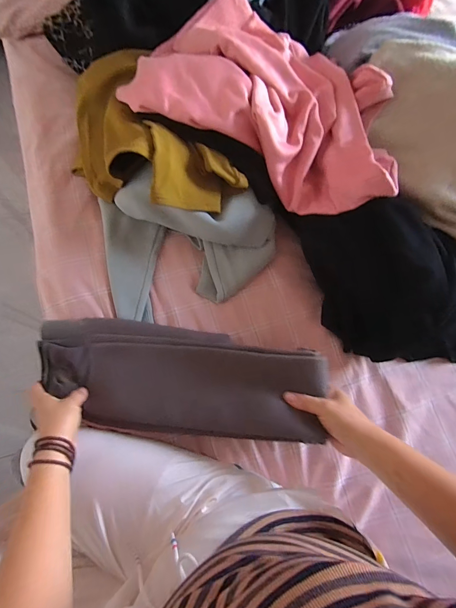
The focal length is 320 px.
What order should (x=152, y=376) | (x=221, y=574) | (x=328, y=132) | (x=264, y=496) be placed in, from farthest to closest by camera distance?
(x=328, y=132)
(x=152, y=376)
(x=264, y=496)
(x=221, y=574)

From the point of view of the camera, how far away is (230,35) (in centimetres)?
51.4

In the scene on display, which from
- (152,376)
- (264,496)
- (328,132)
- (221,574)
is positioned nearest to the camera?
(221,574)

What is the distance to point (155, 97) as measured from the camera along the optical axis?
50.2 centimetres

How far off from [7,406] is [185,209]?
38.84 inches

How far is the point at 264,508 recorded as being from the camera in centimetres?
40.8

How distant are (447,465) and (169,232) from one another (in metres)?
0.625

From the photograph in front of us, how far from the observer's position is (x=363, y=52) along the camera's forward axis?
58.4cm

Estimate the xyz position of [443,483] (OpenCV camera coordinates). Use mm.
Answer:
(231, 197, 377)

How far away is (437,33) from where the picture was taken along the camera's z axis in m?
0.576

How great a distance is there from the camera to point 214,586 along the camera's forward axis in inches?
10.97

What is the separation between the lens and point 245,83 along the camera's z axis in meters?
0.518

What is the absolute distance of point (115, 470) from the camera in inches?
17.38

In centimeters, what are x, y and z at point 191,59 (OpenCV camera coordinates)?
(-6.5, -40.1, 51.4)

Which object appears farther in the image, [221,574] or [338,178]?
[338,178]

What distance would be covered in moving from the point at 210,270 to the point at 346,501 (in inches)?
17.48

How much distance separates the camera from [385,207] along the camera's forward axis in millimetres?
526

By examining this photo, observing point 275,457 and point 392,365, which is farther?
point 392,365

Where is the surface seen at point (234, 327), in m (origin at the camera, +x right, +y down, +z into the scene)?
(0.007, 0.044, 0.583)

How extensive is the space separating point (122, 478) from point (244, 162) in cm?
55.5

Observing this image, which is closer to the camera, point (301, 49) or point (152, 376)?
point (152, 376)

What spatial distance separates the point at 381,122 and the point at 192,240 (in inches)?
15.13

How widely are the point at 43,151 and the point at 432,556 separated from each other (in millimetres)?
967
